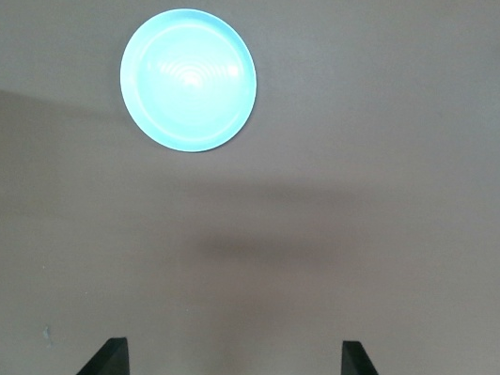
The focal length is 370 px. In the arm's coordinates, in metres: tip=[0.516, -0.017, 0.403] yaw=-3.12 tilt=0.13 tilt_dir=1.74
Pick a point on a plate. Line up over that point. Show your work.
Plate: pixel (188, 74)
Where the gripper would land: (247, 191)
Gap right in the image ≈ -0.077 m
Gap up in the image ≈ 0.169 m
Image right, in the arm's axes = (cos(yaw), sin(yaw)) = (cos(-3.12), sin(-3.12)) = (-1.000, -0.022)
Image up, in the arm's axes = (-sin(yaw), cos(yaw)) = (0.022, -1.000)
Move = gap right * image right + gap up * image up = -0.077 * (-1.000, -0.022) + 0.169 * (0.022, -1.000) = (0.081, -0.167) m
New position = tip + move = (0.516, -0.017) + (0.081, -0.167) = (0.597, -0.184) m
Length of the move = sqrt(0.081^2 + (-0.167)^2) = 0.186 m
Lined up before moving (within 0.02 m)? 0.186 >= 0.02, so no
